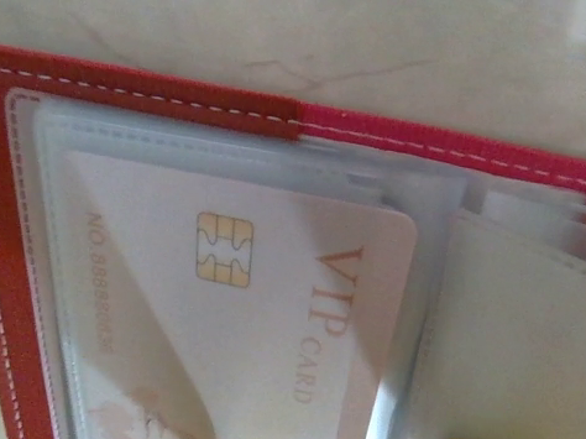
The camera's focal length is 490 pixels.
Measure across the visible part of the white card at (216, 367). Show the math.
Real size ≈ 6.1 cm
Edges: (64, 339), (375, 398)
Size in pixels = √((375 − 64)² + (398 − 339)²) = 317 px
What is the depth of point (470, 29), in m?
0.07
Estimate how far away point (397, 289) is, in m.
0.07
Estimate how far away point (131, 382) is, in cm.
9.3
